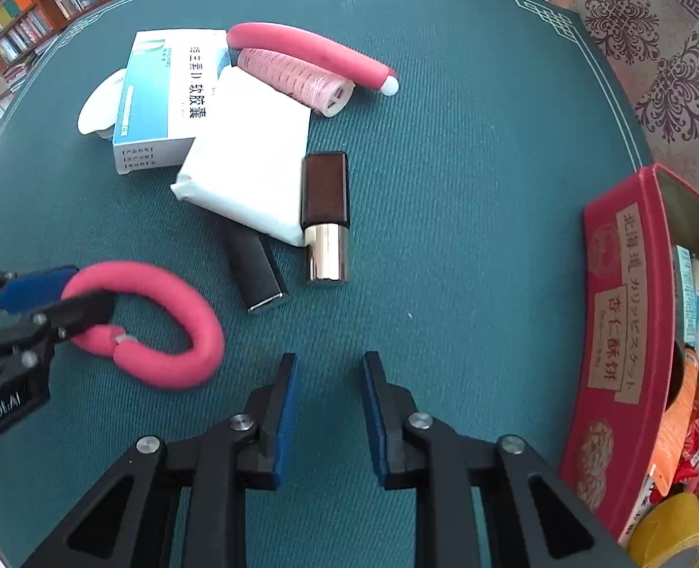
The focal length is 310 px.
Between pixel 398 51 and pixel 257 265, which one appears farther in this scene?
pixel 398 51

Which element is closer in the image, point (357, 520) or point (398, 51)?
point (357, 520)

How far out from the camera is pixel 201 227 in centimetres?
12.8

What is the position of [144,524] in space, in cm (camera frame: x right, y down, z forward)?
(-4.1, 5.0, 3.9)

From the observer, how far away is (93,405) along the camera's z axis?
0.362 ft

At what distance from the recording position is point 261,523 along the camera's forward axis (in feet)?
0.358

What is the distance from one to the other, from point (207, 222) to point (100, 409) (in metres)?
0.112

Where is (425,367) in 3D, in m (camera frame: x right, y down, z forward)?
(0.034, 0.037, 0.132)

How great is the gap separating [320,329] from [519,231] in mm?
116

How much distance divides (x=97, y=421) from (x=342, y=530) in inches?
5.27

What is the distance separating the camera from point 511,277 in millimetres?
144

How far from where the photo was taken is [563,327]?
13.9 centimetres

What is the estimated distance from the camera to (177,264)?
0.124 meters

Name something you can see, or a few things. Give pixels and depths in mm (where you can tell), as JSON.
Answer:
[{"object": "green tabletop", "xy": [462, 105], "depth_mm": 163}, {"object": "red box", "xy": [619, 333]}]

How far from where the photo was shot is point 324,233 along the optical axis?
0.118m

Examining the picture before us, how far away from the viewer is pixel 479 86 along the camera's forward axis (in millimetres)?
170

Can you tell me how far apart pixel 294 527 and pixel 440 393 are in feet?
0.306

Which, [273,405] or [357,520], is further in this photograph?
[357,520]
